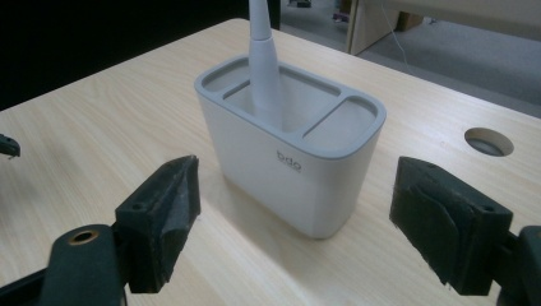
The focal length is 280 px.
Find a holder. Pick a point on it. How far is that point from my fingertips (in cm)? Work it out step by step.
Where the fingertips would meet: at (291, 169), depth ≈ 11.2 cm
Holder: at (300, 147), depth ≈ 17.1 cm
Forward = object depth - fingertip depth = 17.1 - 11.2 = 5.9 cm
Right of the fingertips ≈ 1.0 cm
Down from the fingertips ≈ -1.0 cm
Straight-line distance = √(forward² + right² + down²) = √(5.9² + 1.0² + (-1.0)²) = 6.1 cm
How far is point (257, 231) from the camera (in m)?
0.256
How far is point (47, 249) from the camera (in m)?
0.255
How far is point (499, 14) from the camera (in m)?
1.248
